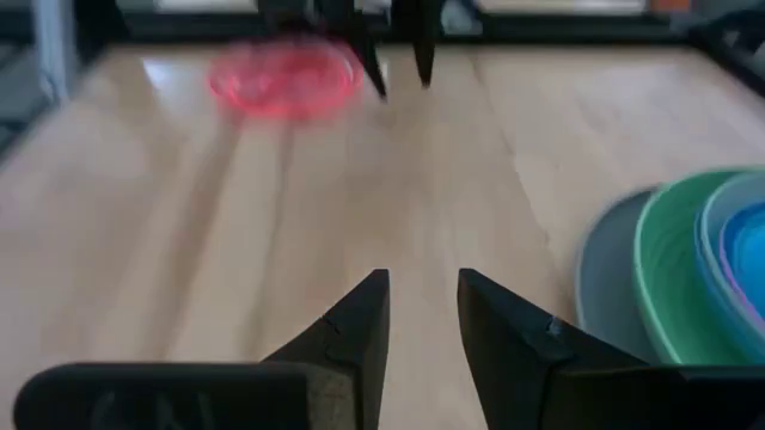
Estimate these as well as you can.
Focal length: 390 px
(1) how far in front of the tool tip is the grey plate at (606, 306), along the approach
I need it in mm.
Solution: Approximately 82 millimeters
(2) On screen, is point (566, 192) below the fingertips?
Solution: No
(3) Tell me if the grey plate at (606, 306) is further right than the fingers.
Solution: Yes
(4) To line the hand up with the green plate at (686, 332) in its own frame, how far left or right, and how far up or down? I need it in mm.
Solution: Right 139 millimeters, down 64 millimeters
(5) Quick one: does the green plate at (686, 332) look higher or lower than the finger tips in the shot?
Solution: Lower
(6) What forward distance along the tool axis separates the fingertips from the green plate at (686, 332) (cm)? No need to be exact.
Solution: Approximately 6 centimeters
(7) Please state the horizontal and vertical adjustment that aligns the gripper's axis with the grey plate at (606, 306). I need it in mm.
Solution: Right 110 millimeters, down 62 millimeters
